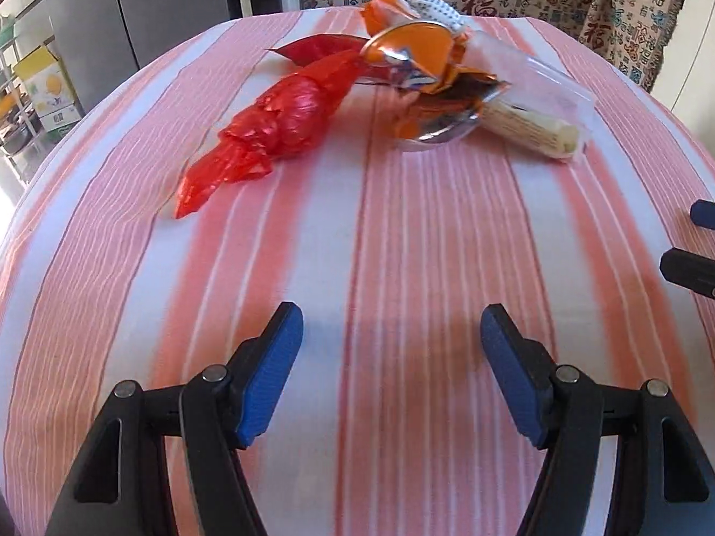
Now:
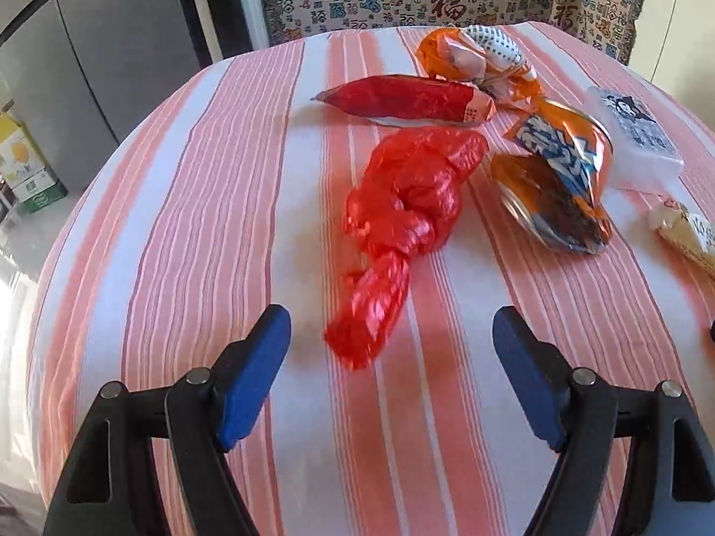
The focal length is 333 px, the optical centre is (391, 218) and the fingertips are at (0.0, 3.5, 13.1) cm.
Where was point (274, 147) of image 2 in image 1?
[234, 86]
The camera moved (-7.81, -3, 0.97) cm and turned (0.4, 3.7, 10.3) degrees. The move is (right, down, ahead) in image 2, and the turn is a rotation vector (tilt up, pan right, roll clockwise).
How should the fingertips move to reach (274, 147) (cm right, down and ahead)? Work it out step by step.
In image 1: (234, 86)
Lens distortion: too large to triangulate
Estimated depth ≈ 21.3 cm
Right of the camera ≈ -8.0 cm
Down from the camera ≈ -4.8 cm
From the fingertips = (right, down, depth) − fingertips = (-8.0, -4.8, 21.3) − (0.0, 3.5, 13.1) = (-8.0, -8.3, 8.2) cm
Between the fingers? no
